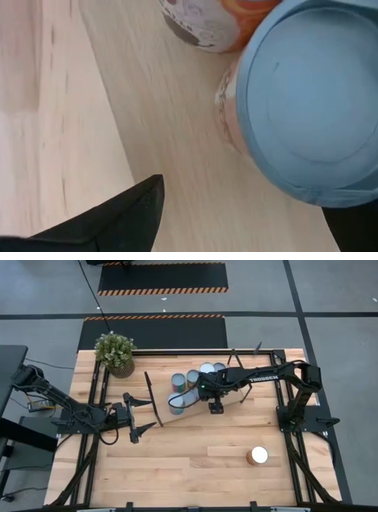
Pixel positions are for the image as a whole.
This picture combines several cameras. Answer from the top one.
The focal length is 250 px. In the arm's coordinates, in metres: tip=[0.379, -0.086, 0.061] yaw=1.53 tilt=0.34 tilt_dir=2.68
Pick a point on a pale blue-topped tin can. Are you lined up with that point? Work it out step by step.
Pale blue-topped tin can: pixel (335, 101)
Where the gripper would land: (223, 162)
Offset right in the image ≈ 0.024 m
Offset up in the image ≈ 0.032 m
Image right, in the arm's axes = (cos(yaw), sin(yaw)) = (cos(1.53), sin(1.53)) = (0.041, 0.999)
Image up, in the arm's axes = (-sin(yaw), cos(yaw)) = (-0.999, 0.041)
Move = offset right · image right + offset up · image up = 0.024 · (0.041, 0.999) + 0.032 · (-0.999, 0.041) = (-0.031, 0.025) m
New position = tip + move = (0.379, -0.086) + (-0.031, 0.025) = (0.348, -0.061) m
Length of the move = √((-0.031)² + 0.025²) = 0.040 m
Lined up (within 0.02 m)? 0.040 ≥ 0.02, so no
